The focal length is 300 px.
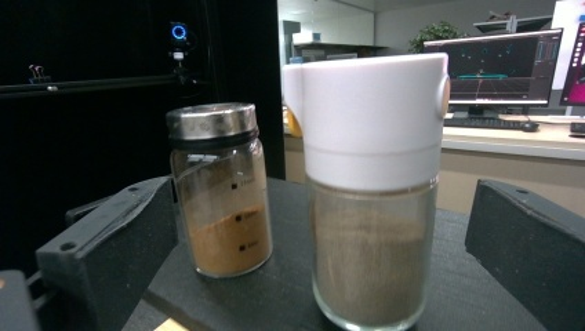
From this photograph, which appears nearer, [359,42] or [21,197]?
[21,197]

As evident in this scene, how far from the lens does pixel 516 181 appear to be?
1.339 metres

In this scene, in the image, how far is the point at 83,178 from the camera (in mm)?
1109

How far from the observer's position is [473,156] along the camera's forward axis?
4.576 feet

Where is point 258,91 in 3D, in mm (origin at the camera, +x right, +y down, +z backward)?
(-158, -354, -1437)

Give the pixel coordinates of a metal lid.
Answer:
[215, 123]

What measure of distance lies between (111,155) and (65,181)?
179 millimetres

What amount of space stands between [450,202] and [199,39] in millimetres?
1439

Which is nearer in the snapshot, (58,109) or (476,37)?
(58,109)

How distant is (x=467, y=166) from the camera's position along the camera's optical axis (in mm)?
1424

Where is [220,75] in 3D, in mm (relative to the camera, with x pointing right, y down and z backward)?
(-329, -417, -1380)

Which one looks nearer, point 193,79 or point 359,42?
point 193,79

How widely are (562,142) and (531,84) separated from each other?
0.421m

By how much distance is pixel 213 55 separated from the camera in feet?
4.354

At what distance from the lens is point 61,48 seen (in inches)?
39.32

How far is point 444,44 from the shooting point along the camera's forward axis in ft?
5.364

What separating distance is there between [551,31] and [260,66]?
53.89 inches

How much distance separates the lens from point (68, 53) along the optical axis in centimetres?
101.5

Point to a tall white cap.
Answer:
(371, 171)
